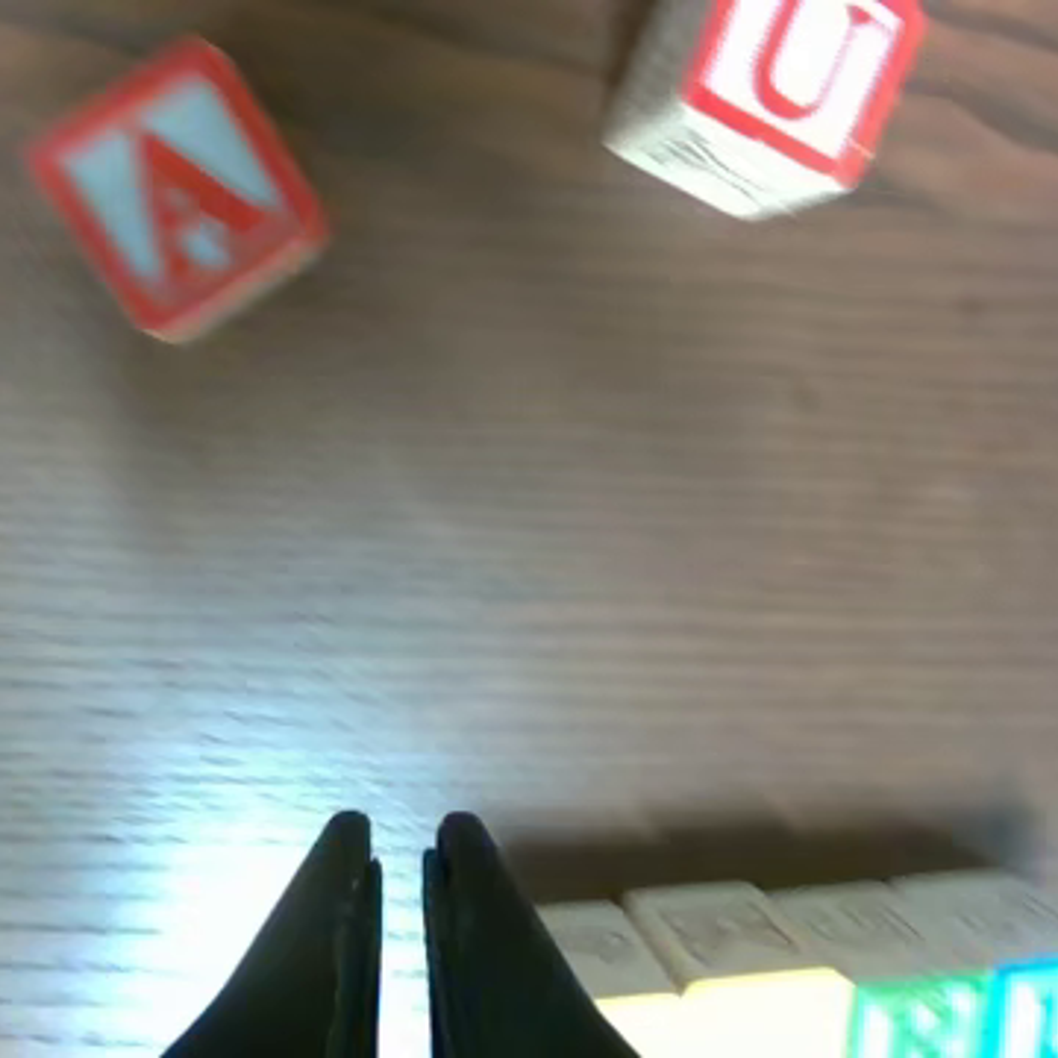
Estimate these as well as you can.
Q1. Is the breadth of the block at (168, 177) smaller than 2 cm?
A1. no

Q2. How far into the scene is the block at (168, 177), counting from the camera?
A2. 12.8 cm

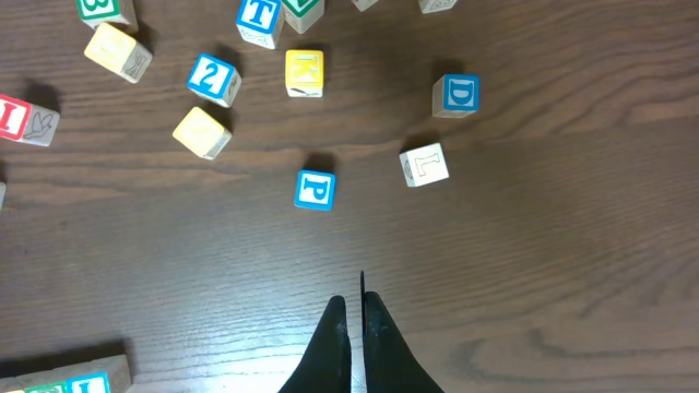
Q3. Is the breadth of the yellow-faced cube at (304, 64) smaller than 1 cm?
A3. no

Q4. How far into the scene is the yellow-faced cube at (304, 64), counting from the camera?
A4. 28.7 cm

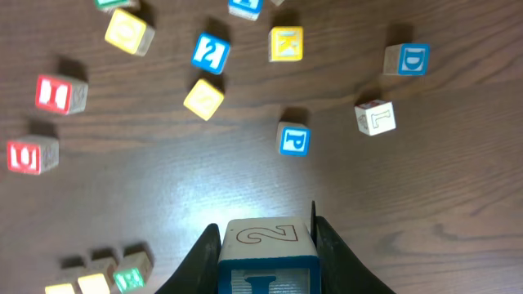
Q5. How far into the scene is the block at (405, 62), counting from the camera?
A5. 27.1 cm

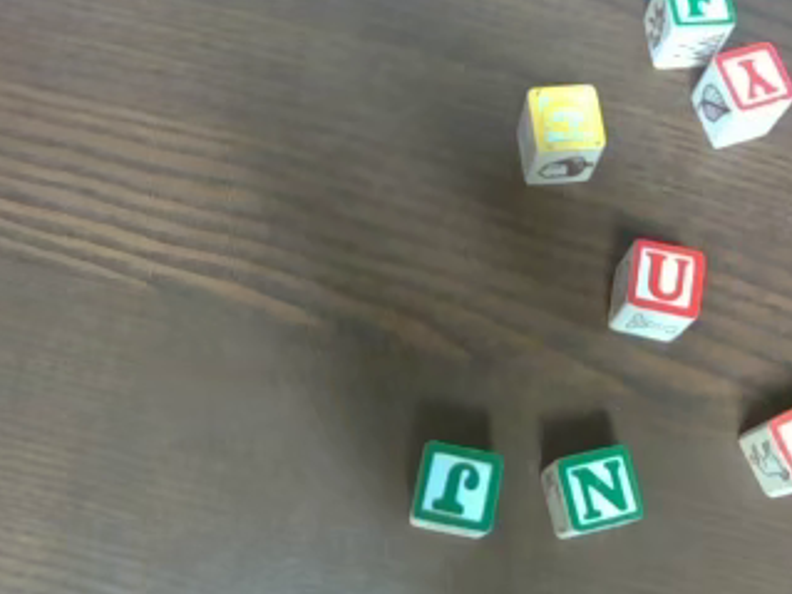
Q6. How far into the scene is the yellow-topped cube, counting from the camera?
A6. 34.6 cm

